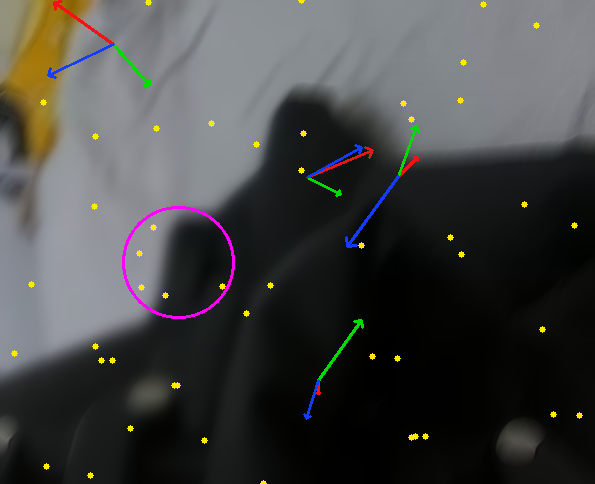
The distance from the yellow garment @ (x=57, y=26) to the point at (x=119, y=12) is 52.8 cm.
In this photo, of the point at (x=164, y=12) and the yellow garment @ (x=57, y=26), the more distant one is the yellow garment @ (x=57, y=26).
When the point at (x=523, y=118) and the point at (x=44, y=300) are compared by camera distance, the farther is the point at (x=44, y=300).
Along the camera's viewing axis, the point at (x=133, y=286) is 64.2 cm out.
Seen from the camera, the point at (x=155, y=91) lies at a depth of 60.6 cm.
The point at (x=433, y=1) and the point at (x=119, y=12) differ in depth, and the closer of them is the point at (x=433, y=1).
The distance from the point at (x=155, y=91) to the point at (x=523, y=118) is 49.1 cm.
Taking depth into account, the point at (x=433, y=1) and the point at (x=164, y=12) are 41.9 cm apart.
